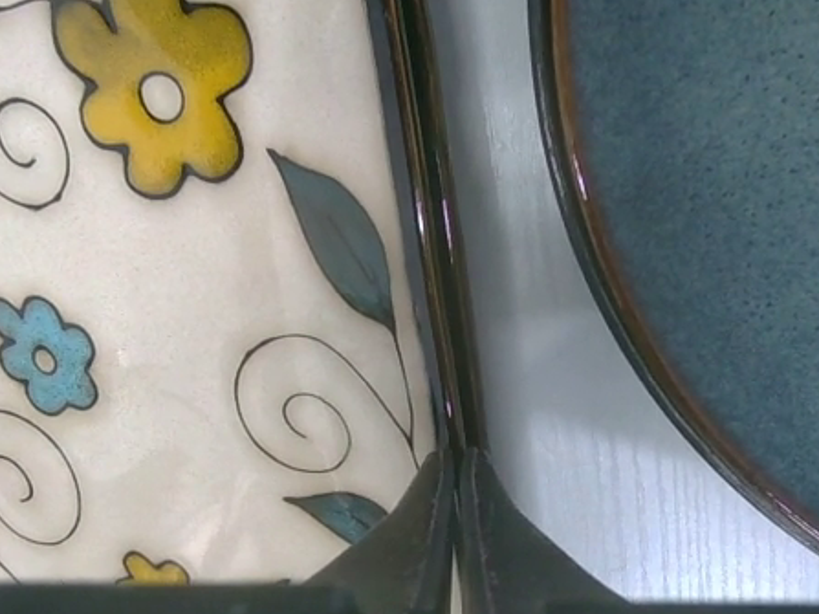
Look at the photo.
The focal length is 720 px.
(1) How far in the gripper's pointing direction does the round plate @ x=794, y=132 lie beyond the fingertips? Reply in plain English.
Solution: That'd be 2.4 cm.
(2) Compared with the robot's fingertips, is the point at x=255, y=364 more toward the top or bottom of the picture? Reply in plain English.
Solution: The point at x=255, y=364 is nearer the top of the picture than the robot's fingertips.
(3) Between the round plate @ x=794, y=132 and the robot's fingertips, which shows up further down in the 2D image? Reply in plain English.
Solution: In the 2D image, the robot's fingertips appear further down.
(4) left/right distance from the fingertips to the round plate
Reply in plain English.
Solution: I'd say 5.5 cm right.
